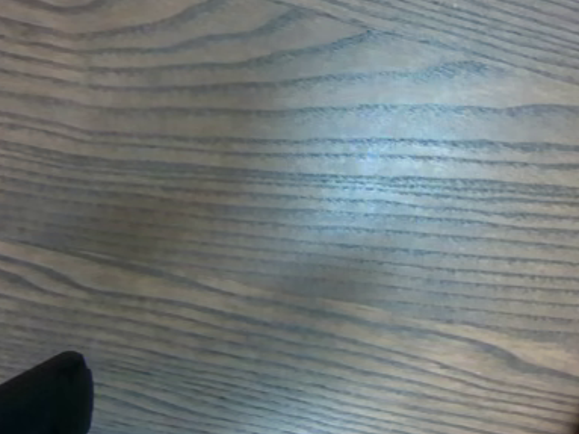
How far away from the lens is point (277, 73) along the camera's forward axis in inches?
8.26

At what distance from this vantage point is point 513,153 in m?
0.215

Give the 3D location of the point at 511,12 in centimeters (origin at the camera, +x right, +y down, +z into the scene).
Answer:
(10.1, -9.3, 21.0)

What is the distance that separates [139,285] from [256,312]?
0.165ft

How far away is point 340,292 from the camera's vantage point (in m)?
0.218

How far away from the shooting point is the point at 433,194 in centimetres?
21.5

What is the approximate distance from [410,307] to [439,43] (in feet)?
0.392

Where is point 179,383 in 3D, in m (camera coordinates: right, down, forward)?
(-0.047, 0.072, 0.220)

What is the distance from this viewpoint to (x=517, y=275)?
0.719 ft

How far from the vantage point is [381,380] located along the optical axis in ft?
0.728

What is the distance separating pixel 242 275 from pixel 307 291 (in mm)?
29

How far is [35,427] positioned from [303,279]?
0.146 metres

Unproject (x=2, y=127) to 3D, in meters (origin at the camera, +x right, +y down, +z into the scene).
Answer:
(-0.114, -0.036, 0.209)

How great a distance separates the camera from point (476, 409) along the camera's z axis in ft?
0.735

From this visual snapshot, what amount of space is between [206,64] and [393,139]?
0.282 feet

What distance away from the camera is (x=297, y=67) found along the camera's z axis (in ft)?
0.688

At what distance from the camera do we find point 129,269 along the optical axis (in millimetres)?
215

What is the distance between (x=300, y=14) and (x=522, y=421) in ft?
0.702
